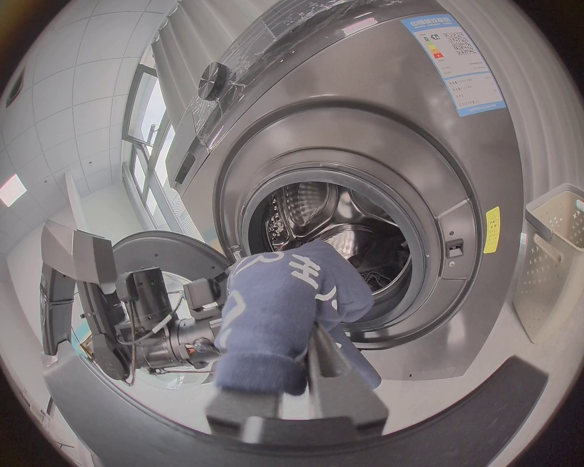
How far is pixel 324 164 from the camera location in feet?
0.545

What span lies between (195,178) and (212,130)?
0.119 metres

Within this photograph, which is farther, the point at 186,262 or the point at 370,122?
the point at 186,262

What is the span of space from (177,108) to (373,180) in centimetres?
142.6

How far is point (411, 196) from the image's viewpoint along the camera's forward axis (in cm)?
13.9

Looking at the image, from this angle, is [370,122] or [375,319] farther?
[375,319]

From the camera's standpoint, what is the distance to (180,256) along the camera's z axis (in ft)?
0.936

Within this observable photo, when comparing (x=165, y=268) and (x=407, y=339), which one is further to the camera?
(x=165, y=268)

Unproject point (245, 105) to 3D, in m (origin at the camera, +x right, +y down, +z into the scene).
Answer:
(-0.060, -0.162, 0.161)

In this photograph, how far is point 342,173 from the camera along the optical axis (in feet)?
0.526

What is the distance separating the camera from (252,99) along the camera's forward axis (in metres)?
0.154

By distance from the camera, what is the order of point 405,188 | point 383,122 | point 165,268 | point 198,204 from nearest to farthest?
1. point 383,122
2. point 405,188
3. point 165,268
4. point 198,204

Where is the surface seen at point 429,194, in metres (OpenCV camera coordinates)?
(0.139, -0.040, 0.128)

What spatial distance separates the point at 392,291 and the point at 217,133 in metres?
0.407

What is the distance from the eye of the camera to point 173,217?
2047 millimetres

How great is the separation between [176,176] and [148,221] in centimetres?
330.4

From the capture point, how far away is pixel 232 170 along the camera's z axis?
0.766 feet

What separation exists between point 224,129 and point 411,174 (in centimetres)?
24.5

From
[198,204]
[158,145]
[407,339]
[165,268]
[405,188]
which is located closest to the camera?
[405,188]

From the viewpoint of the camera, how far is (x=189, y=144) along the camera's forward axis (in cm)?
23.6

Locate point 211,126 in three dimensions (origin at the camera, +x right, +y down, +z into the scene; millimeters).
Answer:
(-123, -163, 196)

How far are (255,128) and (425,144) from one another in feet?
0.628

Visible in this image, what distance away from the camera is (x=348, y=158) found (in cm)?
15.4
